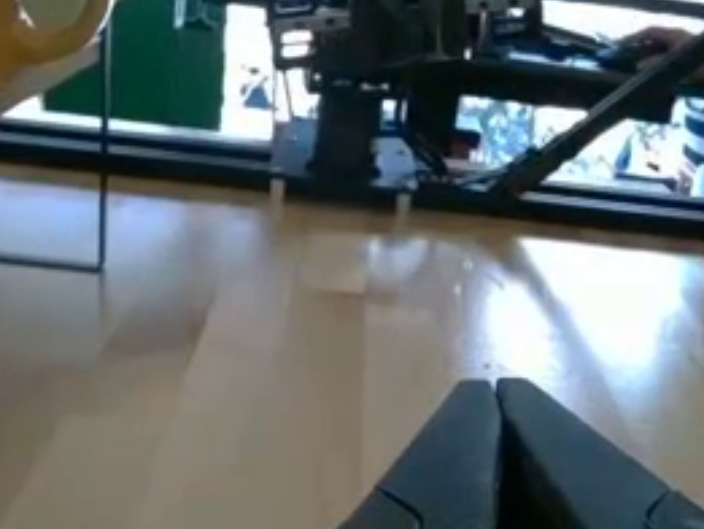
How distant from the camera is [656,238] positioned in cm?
76.7

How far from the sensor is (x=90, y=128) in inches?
33.05

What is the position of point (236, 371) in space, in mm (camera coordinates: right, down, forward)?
(-62, 57, 477)

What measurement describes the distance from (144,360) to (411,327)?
0.17 meters

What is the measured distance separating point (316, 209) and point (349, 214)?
1.12 inches

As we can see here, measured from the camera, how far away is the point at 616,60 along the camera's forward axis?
1.25 metres

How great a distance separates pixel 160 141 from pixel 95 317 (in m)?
0.33

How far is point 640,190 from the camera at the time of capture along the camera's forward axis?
82.9cm

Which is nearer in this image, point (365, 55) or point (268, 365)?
point (268, 365)

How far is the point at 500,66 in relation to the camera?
1.21 m

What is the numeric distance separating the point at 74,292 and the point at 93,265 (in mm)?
45

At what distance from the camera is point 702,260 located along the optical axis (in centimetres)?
72.7

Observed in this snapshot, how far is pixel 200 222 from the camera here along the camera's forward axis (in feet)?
2.22

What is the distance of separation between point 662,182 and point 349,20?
0.45 metres

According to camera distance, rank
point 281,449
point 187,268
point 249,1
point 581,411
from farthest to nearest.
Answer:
1. point 249,1
2. point 187,268
3. point 581,411
4. point 281,449

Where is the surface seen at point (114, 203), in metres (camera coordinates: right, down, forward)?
(-0.184, -0.048, 0.695)

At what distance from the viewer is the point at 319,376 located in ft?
1.57

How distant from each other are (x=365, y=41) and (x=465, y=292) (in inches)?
7.23

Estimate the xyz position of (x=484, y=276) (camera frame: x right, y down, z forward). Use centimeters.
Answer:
(9.8, 0.9, 63.9)

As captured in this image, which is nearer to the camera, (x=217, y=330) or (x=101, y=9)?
(x=101, y=9)

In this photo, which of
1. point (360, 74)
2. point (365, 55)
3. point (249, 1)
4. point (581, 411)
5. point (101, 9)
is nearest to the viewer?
point (101, 9)

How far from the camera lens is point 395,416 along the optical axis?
44.9 centimetres

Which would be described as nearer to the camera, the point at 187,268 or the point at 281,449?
the point at 281,449
